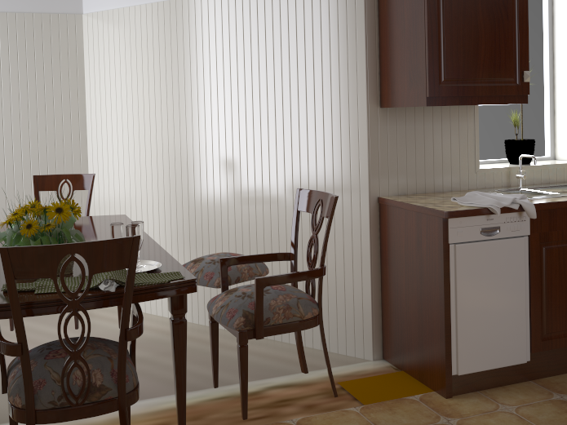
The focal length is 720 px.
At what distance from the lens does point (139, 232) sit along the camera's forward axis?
2.36 meters

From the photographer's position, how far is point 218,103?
4.12 meters

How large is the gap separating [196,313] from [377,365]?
1277 mm

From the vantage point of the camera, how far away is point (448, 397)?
3.17m

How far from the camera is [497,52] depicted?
3213mm

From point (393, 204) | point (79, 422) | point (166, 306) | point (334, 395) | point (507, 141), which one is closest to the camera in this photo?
point (334, 395)

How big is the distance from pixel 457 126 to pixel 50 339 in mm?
2566

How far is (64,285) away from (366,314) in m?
2.10

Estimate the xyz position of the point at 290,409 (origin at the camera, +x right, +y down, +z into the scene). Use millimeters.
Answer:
(33, 825, 3154)

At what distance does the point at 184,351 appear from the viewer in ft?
7.42

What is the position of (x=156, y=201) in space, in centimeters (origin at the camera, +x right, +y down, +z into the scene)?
(-79, -7, 454)

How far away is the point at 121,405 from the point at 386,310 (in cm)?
189

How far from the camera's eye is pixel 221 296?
8.91ft

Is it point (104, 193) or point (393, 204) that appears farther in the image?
point (104, 193)

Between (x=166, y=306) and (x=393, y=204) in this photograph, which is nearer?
(x=393, y=204)

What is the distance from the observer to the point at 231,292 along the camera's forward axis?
2699mm

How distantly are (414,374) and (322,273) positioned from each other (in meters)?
1.06

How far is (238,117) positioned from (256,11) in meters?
0.60

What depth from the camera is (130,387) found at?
201 centimetres

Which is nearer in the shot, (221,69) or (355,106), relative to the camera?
(355,106)

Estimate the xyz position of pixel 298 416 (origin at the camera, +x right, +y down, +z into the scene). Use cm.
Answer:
(6, 83, 308)

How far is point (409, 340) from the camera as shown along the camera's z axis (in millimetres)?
3428

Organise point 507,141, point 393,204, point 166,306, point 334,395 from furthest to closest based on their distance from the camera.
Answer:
1. point 166,306
2. point 507,141
3. point 393,204
4. point 334,395
